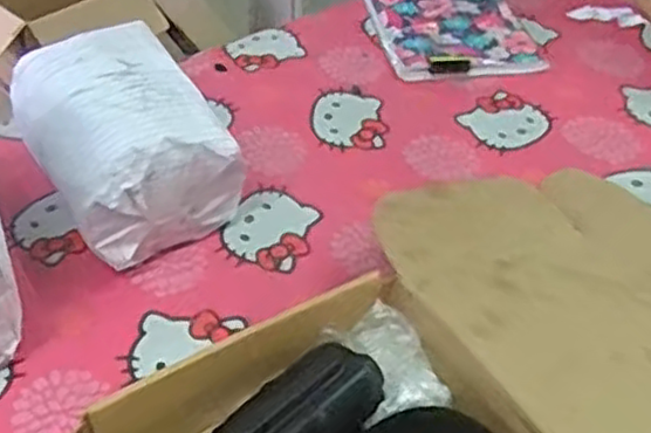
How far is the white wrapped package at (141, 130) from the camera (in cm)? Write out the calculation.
Opposite edges: (68, 38), (193, 241)
Actual size ≈ 19.1 cm
Size in the image = sqrt((193 - 68)^2 + (241 - 38)^2) = 238 px
Focal length ≈ 800 px
Distance = focal length * actual size / size in the image = 800 * 19.1 / 238 = 64.2 cm
